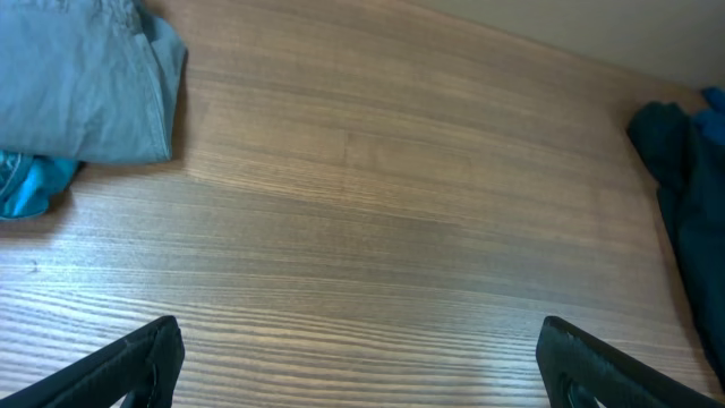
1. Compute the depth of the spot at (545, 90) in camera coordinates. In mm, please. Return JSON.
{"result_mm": 599}
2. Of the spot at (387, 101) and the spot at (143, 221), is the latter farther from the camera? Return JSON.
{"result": false}
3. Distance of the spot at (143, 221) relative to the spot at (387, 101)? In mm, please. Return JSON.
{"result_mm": 320}
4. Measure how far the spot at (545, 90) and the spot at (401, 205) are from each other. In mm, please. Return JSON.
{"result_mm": 359}
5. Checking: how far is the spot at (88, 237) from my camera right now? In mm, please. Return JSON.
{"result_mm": 323}
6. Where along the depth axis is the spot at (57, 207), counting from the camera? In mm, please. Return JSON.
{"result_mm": 325}
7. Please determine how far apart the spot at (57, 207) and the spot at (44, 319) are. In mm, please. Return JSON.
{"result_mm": 97}
